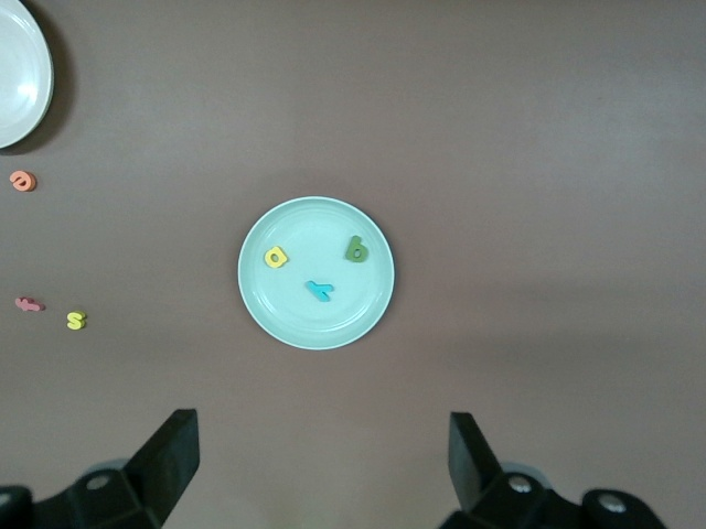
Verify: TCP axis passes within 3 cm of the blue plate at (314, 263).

no

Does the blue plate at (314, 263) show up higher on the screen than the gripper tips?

yes

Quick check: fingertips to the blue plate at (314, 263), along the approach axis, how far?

roughly 398 mm

